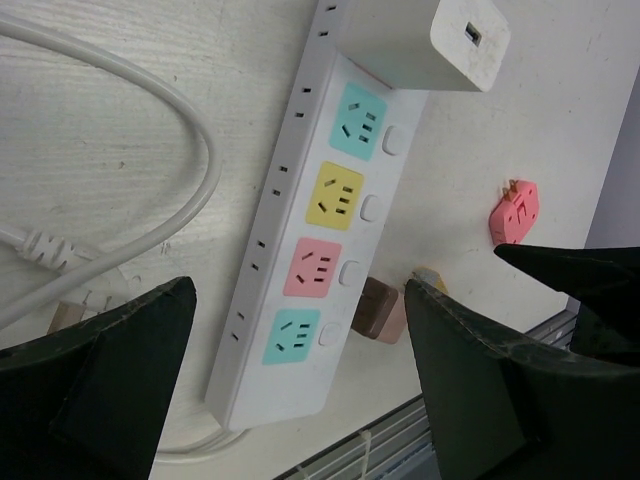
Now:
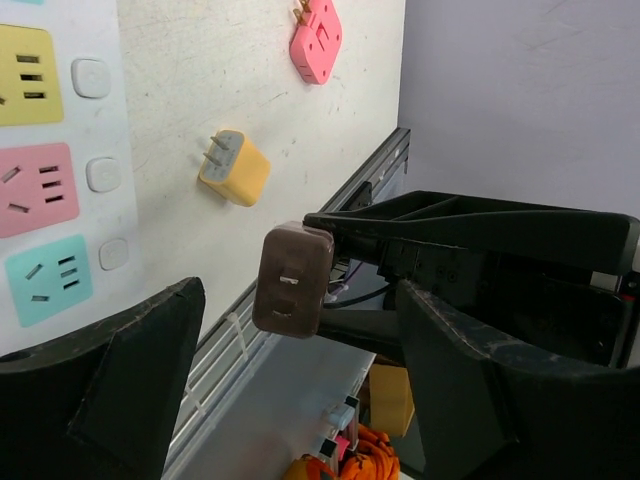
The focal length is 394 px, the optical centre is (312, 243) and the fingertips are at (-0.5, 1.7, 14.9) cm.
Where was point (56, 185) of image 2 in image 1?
[324, 271]
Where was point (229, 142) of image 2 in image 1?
[425, 277]
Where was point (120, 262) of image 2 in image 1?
[330, 342]
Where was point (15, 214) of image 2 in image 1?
[296, 281]
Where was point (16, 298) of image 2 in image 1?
[269, 340]
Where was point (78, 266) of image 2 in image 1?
[308, 333]
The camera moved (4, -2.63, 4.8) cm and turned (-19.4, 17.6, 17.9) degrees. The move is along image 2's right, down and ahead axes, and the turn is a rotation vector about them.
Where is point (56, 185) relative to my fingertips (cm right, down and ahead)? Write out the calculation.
In image 1: (324, 271)
Lens distortion: small
Without the rotation = (324, 271) rotated by (19.4, -17.6, -17.9) degrees = (186, 149)
Disparity in x = 186 − 56 = 130 px
Pixels from centre = 186 − 312 = -126 px
Depth = (focal length × move right − pixels from centre × move ahead) / disparity = (394 × 4 − (-126) × 4.8) / 130 = (1576 − (-604.8)) / 130 = 2180.8 / 130 = 16.8 cm
Right of the camera ≈ -11.1 cm
Down from the camera ≈ -2.5 cm
Offset = (right, down, depth) − fingertips = (-11.1, -2.5, 16.8) − (-0.5, 1.7, 14.9) = (-10.6, -4.2, 1.9) cm
Between the fingers? no
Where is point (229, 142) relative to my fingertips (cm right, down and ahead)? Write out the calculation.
In image 1: (425, 277)
Lens distortion: small
Without the rotation = (425, 277) rotated by (19.4, -17.6, -17.9) degrees = (288, 126)
Disparity in x = 288 − 229 = 59 px
Pixels from centre = 288 − 312 = -24 px
Depth = (focal length × move right − pixels from centre × move ahead) / disparity = (394 × 4 − (-24) × 4.8) / 59 = (1576 − (-115.2)) / 59 = 1691.2 / 59 = 28.7 cm
Right of the camera = (x − centre x) × depth / focal length = (229 − 312) × 28.7 / 394 = -6.0 cm
Down from the camera = (y − centre y) × depth / focal length = (142 − 243) × 28.7 / 394 = -7.4 cm
Offset = (right, down, depth) − fingertips = (-6.0, -7.4, 28.7) − (-0.5, 1.7, 14.9) = (-5.5, -9.1, 13.8) cm
Between the fingers? no
